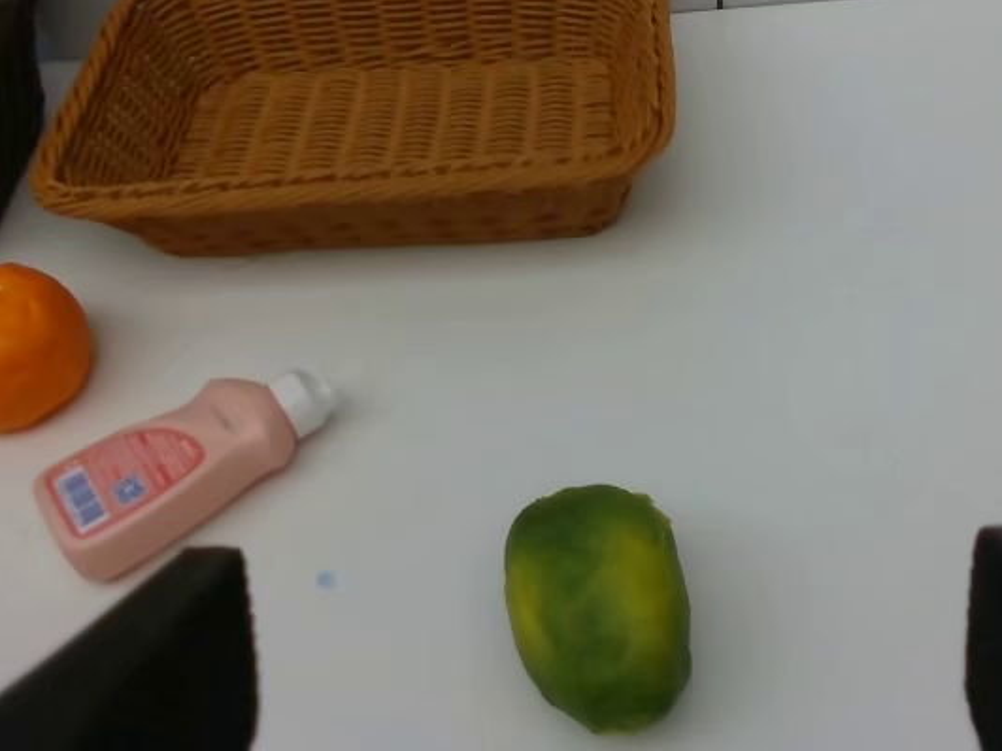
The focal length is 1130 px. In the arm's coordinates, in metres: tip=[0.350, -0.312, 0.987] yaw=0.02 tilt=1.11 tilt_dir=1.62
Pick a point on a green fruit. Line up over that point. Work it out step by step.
Green fruit: pixel (595, 606)
Where the gripper would land: below the picture
Offset right in the picture ≈ -0.012 m
Offset up in the picture ≈ 0.108 m
Picture right, in the arm's axes = (cos(yaw), sin(yaw)) = (cos(0.02), sin(0.02)) = (1.000, 0.020)
Picture up, in the arm's axes = (-sin(yaw), cos(yaw)) = (-0.020, 1.000)
Move = offset right * picture right + offset up * picture up = -0.012 * (1.000, 0.020) + 0.108 * (-0.020, 1.000) = (-0.014, 0.108) m
New position = tip + move = (0.350, -0.312) + (-0.014, 0.108) = (0.336, -0.204) m
Length of the move = sqrt((-0.014)^2 + 0.108^2) = 0.109 m
Already lined up (within 0.02 m)? 0.109 >= 0.02, so no
